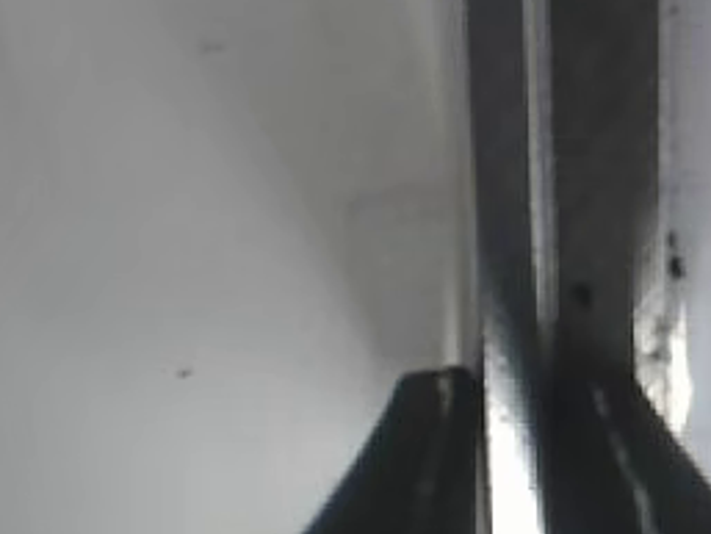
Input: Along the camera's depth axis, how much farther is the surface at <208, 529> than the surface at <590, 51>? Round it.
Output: 3 cm
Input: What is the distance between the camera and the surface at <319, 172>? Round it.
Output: 12 cm
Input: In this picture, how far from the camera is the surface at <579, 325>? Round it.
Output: 12 cm
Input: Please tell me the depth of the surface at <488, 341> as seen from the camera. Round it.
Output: 13 cm
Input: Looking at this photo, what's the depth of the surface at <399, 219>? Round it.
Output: 12 cm
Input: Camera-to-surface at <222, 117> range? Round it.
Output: 12 cm
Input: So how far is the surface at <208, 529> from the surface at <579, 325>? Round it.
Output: 4 cm
